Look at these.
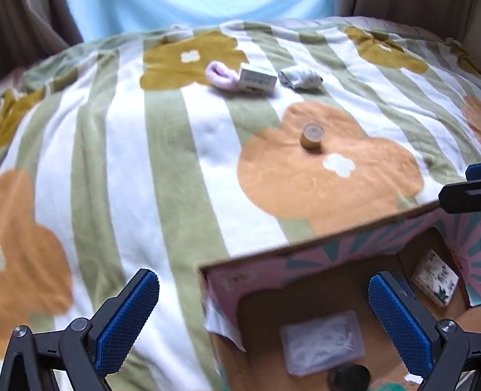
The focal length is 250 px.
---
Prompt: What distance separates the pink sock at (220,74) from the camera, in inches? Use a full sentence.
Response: The pink sock at (220,74) appears at a camera distance of 16.5 inches.

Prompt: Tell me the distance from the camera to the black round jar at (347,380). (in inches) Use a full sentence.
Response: Relative to the camera, the black round jar at (347,380) sits at a depth of 6.9 inches.

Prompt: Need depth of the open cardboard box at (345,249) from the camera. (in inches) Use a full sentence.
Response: Seen from the camera, the open cardboard box at (345,249) lies at a depth of 8.3 inches.

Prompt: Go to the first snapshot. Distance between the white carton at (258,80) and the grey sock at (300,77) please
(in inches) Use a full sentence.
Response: Between the white carton at (258,80) and the grey sock at (300,77), the distance is 3.4 inches.

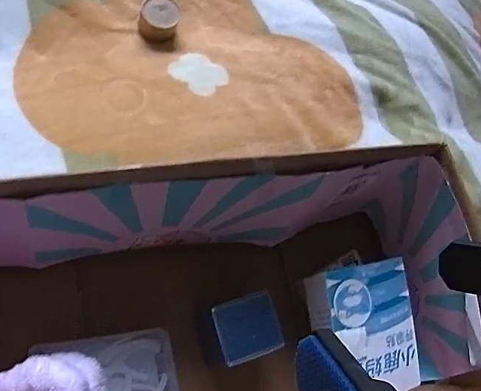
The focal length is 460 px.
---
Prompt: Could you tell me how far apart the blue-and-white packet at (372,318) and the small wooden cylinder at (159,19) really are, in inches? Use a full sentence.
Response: Going straight from the blue-and-white packet at (372,318) to the small wooden cylinder at (159,19) covers 10.8 inches.

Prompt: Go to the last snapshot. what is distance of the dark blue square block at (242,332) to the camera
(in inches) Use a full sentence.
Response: The dark blue square block at (242,332) lies at roughly 9.9 inches from the camera.

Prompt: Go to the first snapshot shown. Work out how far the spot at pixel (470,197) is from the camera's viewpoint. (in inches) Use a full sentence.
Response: The range from the camera to the spot at pixel (470,197) is 3.9 inches.

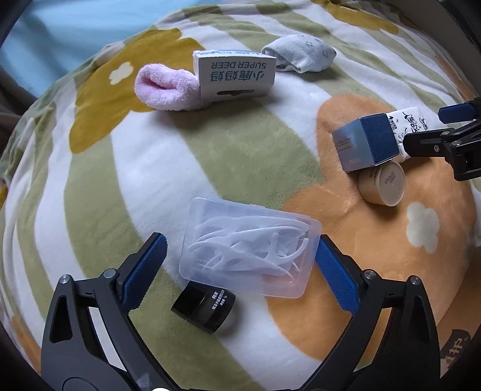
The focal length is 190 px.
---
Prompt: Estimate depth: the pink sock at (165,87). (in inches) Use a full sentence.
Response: From the lens, the pink sock at (165,87) is about 5.3 inches away.

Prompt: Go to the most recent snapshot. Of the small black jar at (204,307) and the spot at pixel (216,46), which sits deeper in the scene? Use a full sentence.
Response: Of the two, the small black jar at (204,307) and the spot at pixel (216,46), the farther is the spot at pixel (216,46).

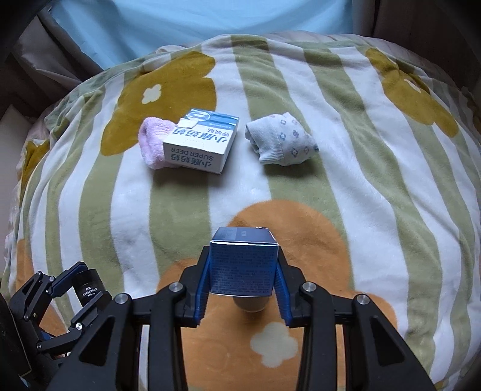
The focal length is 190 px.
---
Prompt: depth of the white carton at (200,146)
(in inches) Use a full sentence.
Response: The depth of the white carton at (200,146) is 6.7 inches.

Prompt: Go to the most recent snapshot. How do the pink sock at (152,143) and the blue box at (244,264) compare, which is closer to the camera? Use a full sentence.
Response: When the pink sock at (152,143) and the blue box at (244,264) are compared by distance to the camera, the closer is the blue box.

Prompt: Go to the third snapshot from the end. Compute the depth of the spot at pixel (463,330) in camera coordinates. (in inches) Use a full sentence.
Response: The camera sees the spot at pixel (463,330) at a depth of 10.4 inches.

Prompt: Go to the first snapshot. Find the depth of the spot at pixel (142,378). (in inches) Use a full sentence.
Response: Relative to the camera, the spot at pixel (142,378) sits at a depth of 8.1 inches.

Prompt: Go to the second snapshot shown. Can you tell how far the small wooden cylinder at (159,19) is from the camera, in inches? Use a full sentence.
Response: The photo places the small wooden cylinder at (159,19) at a depth of 14.0 inches.

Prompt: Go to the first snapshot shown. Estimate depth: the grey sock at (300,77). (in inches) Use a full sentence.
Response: The grey sock at (300,77) appears at a camera distance of 16.8 inches.

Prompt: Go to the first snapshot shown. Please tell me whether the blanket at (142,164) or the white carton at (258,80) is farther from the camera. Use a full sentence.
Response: Depth comparison of the blanket at (142,164) and the white carton at (258,80): the farther is the white carton.

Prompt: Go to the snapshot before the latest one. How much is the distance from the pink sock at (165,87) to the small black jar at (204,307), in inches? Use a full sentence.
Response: Measured point to point, the pink sock at (165,87) and the small black jar at (204,307) are 6.6 inches apart.

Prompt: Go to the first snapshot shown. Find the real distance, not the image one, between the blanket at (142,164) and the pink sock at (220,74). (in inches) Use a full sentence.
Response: As the crow flies, the blanket at (142,164) to the pink sock at (220,74) is 8.6 inches.

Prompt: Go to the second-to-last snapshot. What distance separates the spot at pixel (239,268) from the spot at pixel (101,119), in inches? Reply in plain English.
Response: Straight-line distance, the spot at pixel (239,268) to the spot at pixel (101,119): 9.3 inches.

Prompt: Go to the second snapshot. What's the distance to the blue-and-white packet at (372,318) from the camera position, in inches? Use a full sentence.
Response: Seen from the camera, the blue-and-white packet at (372,318) lies at a depth of 10.5 inches.

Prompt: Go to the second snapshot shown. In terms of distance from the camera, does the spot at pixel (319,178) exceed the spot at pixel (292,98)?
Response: nope

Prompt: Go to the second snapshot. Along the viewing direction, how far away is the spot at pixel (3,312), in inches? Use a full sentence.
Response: The photo places the spot at pixel (3,312) at a depth of 9.1 inches.

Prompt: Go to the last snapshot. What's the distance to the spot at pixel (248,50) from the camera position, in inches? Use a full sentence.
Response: Seen from the camera, the spot at pixel (248,50) lies at a depth of 11.0 inches.

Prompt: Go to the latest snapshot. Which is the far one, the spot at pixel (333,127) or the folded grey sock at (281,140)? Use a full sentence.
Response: Of the spot at pixel (333,127) and the folded grey sock at (281,140), the one farther from the camera is the spot at pixel (333,127).

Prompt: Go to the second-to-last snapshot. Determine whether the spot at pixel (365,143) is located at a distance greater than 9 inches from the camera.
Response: nope

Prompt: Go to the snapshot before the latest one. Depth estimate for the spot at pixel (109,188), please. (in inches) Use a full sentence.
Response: Along the camera's viewing axis, the spot at pixel (109,188) is 5.0 inches out.

